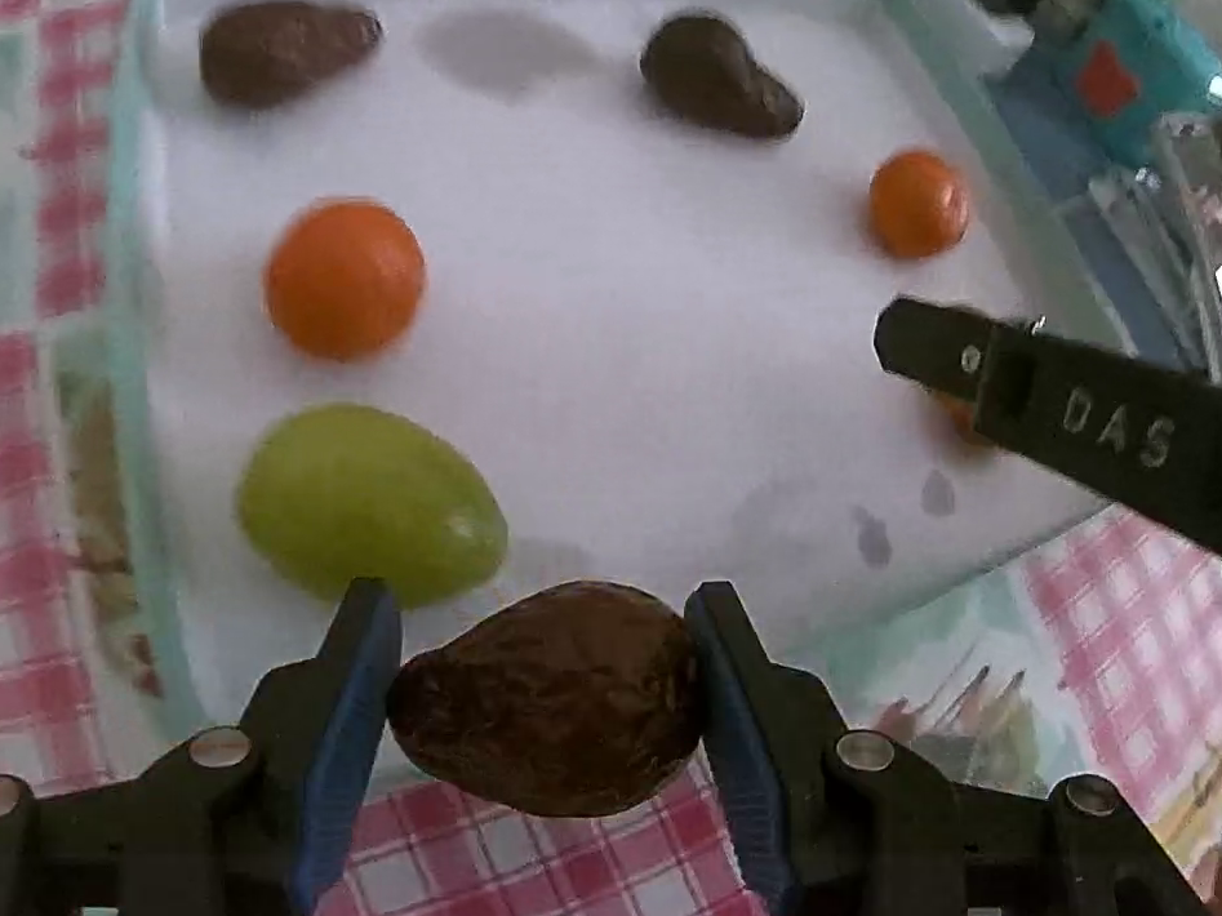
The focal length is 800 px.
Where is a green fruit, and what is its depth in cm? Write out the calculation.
Position in the image: (350, 492)
Endpoints: (256, 449), (488, 578)
Size in pixels = √((488 - 256)² + (578 - 449)²) = 265 px
True size ≈ 5.0 cm
Depth = focal length × true size / size in pixels = 800 × 5.0 / 265 = 15.1 cm
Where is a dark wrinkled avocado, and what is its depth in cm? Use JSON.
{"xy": [565, 707], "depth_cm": 9.8}
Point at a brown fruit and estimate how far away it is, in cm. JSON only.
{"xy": [263, 54], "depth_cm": 18.7}
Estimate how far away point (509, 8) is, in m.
0.250
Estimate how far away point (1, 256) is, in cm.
17.6
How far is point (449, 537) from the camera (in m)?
0.143
